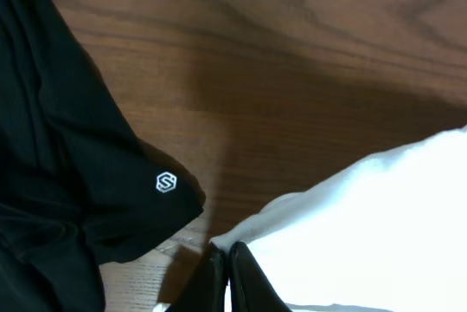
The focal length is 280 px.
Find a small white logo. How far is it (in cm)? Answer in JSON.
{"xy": [167, 180], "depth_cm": 24.0}
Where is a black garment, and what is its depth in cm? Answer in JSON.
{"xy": [61, 209], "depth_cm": 21.8}
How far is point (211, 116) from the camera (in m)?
0.258
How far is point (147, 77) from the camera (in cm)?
25.4
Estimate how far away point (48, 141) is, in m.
0.229
